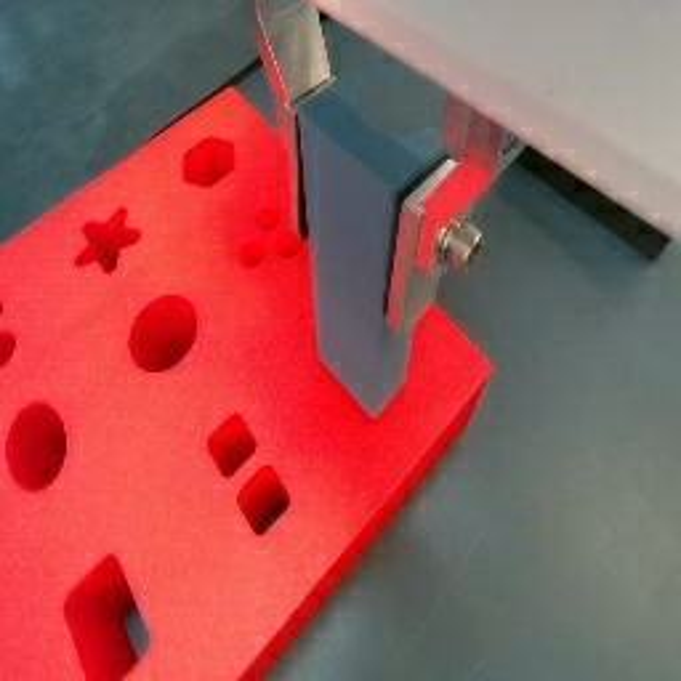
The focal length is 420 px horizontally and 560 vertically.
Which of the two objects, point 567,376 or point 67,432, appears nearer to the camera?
point 67,432

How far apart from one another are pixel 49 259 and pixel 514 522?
11.14 inches

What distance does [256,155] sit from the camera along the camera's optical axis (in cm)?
26.4

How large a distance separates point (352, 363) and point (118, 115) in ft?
0.891

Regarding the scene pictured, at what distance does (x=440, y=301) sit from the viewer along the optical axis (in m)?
0.276

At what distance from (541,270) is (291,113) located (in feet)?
0.732

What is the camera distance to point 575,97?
63 millimetres

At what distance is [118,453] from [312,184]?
13.4cm

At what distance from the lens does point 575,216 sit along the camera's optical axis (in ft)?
0.983

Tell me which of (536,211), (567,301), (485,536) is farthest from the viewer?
(536,211)

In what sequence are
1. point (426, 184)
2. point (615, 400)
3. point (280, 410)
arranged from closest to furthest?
point (426, 184)
point (280, 410)
point (615, 400)

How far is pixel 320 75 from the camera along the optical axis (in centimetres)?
12.7

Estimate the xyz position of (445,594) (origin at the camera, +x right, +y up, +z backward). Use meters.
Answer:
(0.057, -0.095, -0.209)

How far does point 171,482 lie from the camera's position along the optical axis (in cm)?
18.5

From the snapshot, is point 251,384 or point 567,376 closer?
point 251,384

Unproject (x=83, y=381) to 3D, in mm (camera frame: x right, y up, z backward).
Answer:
(-124, -14, -207)

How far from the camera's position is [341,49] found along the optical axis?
38.7 cm

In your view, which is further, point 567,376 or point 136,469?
point 567,376

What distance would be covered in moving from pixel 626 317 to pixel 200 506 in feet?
0.884

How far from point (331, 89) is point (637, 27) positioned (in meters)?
0.082

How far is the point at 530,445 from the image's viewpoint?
23.7cm

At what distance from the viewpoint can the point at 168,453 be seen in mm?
191

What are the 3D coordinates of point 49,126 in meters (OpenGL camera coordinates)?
(-0.209, 0.120, -0.304)
